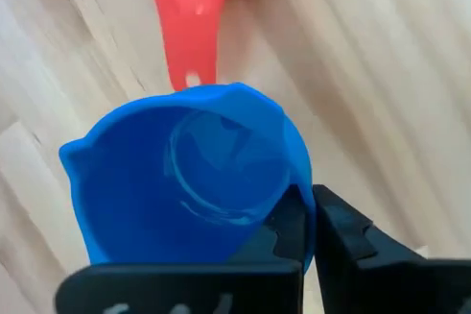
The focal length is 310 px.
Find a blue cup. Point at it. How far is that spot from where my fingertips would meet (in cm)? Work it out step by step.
Where the fingertips would meet: pixel (309, 196), depth ≈ 10.9 cm
Blue cup: pixel (184, 165), depth ≈ 13.5 cm
Ahead = object depth - fingertip depth = 13.5 - 10.9 = 2.6 cm
Right of the fingertips ≈ -5.1 cm
Down from the fingertips ≈ -0.9 cm
Straight-line distance = √(ahead² + right² + down²) = √(2.6² + (-5.1)² + (-0.9)²) = 5.8 cm
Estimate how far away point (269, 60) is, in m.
0.219
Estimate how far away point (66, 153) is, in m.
0.094
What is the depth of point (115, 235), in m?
0.107
